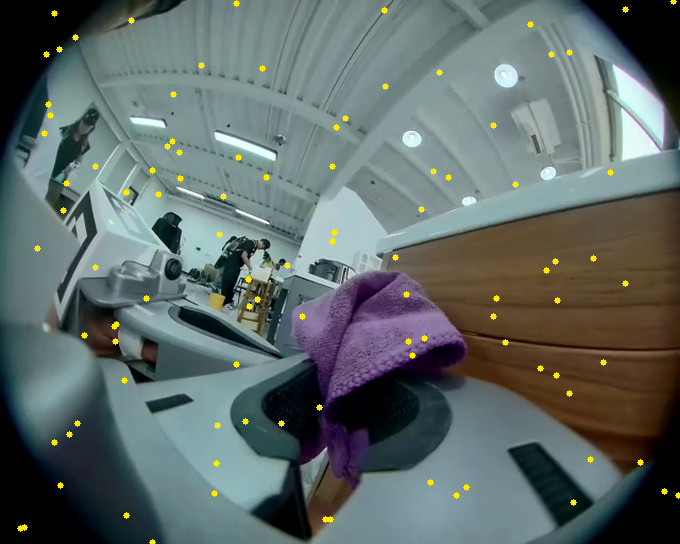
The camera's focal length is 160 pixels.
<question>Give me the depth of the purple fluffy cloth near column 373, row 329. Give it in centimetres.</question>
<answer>Roughly 8.1 cm</answer>
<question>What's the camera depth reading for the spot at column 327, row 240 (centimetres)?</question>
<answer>Roughly 346.0 cm</answer>
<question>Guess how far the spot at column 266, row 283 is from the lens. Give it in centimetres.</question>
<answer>Roughly 199.3 cm</answer>
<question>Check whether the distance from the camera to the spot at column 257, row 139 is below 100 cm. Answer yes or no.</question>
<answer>No</answer>
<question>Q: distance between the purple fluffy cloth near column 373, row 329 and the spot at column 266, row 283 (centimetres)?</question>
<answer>Roughly 217.0 cm</answer>
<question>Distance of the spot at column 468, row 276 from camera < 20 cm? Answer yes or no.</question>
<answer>Yes</answer>
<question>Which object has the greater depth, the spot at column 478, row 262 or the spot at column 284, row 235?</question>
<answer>The spot at column 284, row 235</answer>
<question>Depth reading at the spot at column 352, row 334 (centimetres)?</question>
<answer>Roughly 8.4 cm</answer>
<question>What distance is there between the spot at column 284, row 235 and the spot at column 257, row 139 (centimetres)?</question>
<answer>Roughly 344.6 cm</answer>
